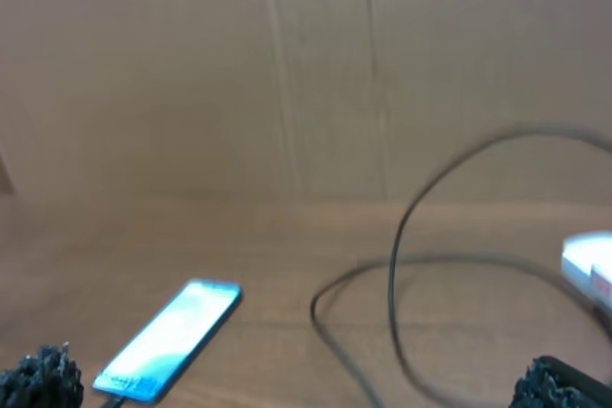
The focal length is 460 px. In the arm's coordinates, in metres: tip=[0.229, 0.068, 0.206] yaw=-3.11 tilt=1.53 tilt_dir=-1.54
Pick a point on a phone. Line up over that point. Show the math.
Phone: at (142, 373)
Spot straight below the gripper: below the image
Error right in the image: about -0.187 m
Error up in the image: about 0.228 m
Image right, in the arm's axes = (cos(yaw), sin(yaw)) = (cos(-3.11), sin(-3.11)) = (-1.000, -0.032)
Image up, in the arm's axes = (-sin(yaw), cos(yaw)) = (0.032, -1.000)
Move = error right * image right + error up * image up = -0.187 * (-1.000, -0.032) + 0.228 * (0.032, -1.000) = (0.194, -0.222) m
Target = tip + move = (0.229, 0.068) + (0.194, -0.222) = (0.423, -0.154) m
Length of the move = sqrt(0.194^2 + (-0.222)^2) = 0.295 m
Lined up before the move (within 0.02 m)? 0.295 >= 0.02, so no
